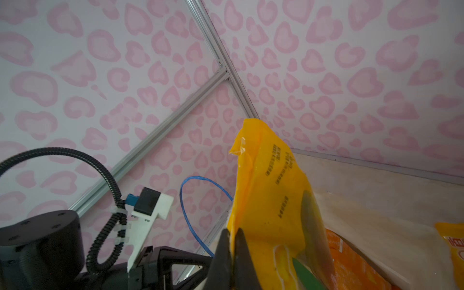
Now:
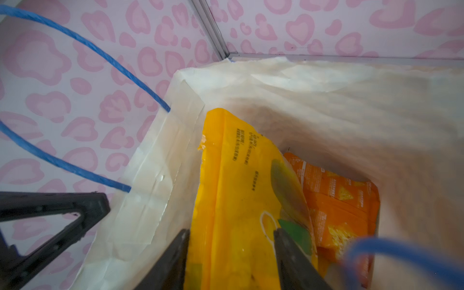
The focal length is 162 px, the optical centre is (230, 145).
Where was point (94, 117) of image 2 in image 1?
[178, 189]
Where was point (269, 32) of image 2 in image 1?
[304, 138]
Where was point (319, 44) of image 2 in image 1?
[346, 151]
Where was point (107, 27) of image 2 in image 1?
[199, 136]
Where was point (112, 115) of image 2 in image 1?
[188, 188]
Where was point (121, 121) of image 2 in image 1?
[192, 192]
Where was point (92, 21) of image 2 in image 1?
[192, 134]
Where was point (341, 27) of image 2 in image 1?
[361, 144]
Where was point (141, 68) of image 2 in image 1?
[211, 157]
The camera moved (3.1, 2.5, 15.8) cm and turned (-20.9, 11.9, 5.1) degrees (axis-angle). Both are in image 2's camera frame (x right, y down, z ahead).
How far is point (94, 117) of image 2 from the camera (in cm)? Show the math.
Same point in image 1: (178, 189)
Lens distortion: small
Without the rotation = (178, 189) rotated by (20.9, -11.9, -5.1) degrees = (142, 136)
Shift in x = 142 − 94 = 48 px
Pixels from centre = 142 − 230 = -88 px
Depth = (focal length × move right − pixels from centre × move ahead) / shift = (162 × 3.1 − (-88) × 15.8) / 48 = (502.2 − (-1390.4)) / 48 = 1892.6 / 48 = 39.4 cm
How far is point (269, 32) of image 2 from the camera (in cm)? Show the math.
Same point in image 1: (304, 138)
Lens distortion: small, but non-square pixels can throw off triangulation
Estimated depth ≈ 46.9 cm
